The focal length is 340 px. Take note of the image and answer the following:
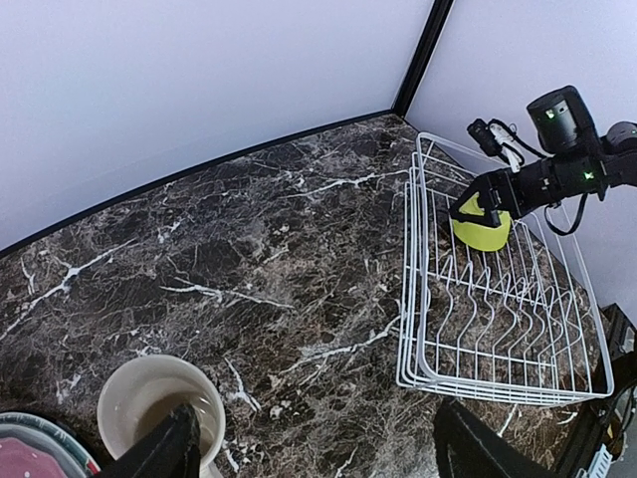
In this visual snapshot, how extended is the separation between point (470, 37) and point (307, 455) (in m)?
0.820

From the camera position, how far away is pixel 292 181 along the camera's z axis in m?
0.557

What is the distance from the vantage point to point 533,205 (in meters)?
0.368

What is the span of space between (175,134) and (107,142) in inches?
4.32

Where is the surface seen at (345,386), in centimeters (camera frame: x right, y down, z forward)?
(4.2, 16.9, 36.9)

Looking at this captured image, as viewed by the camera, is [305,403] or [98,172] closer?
[305,403]

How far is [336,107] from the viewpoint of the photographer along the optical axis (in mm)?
693

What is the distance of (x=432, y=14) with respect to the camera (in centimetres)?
62.7

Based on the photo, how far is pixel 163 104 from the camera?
434mm

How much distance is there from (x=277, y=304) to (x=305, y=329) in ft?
0.153

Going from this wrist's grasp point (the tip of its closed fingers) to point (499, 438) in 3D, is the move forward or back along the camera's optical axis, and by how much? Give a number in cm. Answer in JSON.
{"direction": "back", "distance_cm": 2.8}

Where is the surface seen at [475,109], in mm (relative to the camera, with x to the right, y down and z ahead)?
(380, -301, 683)

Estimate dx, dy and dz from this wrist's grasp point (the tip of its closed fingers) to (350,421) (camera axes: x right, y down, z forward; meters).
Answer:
(0.043, 0.148, 0.251)

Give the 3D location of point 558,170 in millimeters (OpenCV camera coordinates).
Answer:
(295, -82, 325)

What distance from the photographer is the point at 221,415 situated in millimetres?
205

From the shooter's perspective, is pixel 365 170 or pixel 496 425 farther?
pixel 365 170

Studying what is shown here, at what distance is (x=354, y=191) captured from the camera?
57.2cm

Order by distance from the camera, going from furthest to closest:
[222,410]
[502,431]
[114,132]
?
[114,132] > [502,431] > [222,410]

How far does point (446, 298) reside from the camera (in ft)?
1.552

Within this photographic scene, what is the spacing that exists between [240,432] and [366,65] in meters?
0.686

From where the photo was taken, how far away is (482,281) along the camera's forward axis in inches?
19.99

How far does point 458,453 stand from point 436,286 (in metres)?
0.436

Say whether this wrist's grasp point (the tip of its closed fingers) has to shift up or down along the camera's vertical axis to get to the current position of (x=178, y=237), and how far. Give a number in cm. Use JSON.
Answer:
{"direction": "up", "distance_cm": 5.8}

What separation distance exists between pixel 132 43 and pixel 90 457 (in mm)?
463

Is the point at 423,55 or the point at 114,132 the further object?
the point at 423,55

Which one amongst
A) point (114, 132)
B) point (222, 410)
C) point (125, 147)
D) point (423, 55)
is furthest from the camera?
point (423, 55)

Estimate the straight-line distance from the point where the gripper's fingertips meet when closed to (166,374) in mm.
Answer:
196
